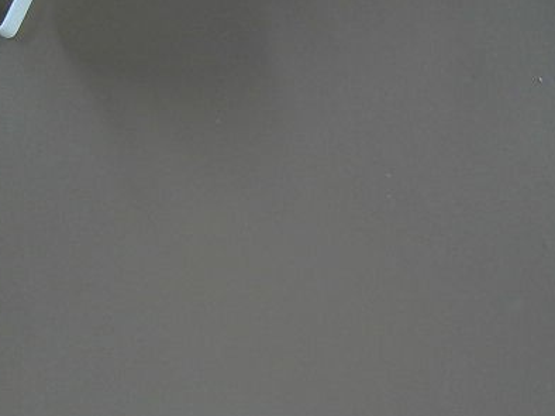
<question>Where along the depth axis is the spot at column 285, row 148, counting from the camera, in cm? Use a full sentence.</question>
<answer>The depth of the spot at column 285, row 148 is 36 cm.</answer>
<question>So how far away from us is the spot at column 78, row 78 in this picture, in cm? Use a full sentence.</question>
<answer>The distance from the camera to the spot at column 78, row 78 comes out to 37 cm.</answer>
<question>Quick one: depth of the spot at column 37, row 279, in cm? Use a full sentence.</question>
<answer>The depth of the spot at column 37, row 279 is 37 cm.</answer>
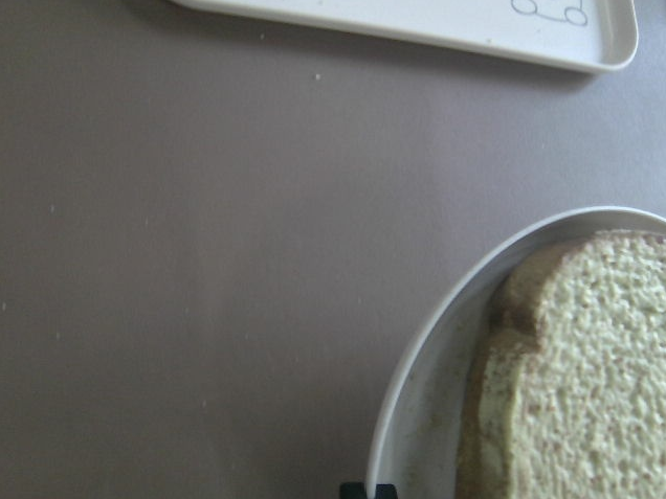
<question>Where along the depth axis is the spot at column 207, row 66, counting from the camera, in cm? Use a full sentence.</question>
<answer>The depth of the spot at column 207, row 66 is 22 cm.</answer>
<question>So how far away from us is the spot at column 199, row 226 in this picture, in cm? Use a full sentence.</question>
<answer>The distance from the camera to the spot at column 199, row 226 comes out to 21 cm.</answer>
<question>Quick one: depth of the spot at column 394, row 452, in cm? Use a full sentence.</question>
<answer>The depth of the spot at column 394, row 452 is 16 cm.</answer>
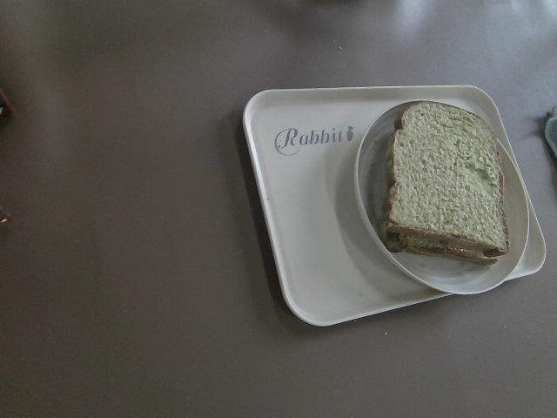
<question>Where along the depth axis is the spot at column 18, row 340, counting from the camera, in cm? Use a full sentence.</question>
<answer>The depth of the spot at column 18, row 340 is 29 cm.</answer>
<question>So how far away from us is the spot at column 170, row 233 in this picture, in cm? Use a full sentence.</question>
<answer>The distance from the camera to the spot at column 170, row 233 comes out to 34 cm.</answer>
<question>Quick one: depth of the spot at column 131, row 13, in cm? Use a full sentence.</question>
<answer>The depth of the spot at column 131, row 13 is 38 cm.</answer>
